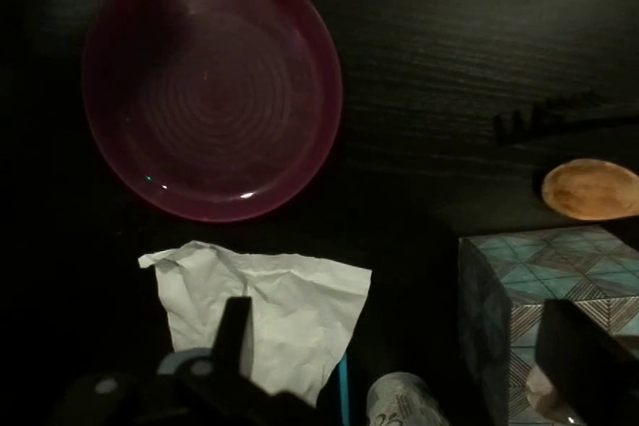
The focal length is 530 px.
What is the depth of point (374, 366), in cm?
47.5
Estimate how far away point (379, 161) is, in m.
0.413
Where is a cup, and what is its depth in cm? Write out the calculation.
Location: (401, 405)
Endpoints: (366, 407), (437, 403)
Span in the image = √((437 − 366)² + (407 − 403)²) = 71 px
Physical span ≈ 6.0 cm
Depth = focal length × physical span / span in the image = 530 × 6.0 / 71 = 44.8 cm
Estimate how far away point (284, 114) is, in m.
0.401
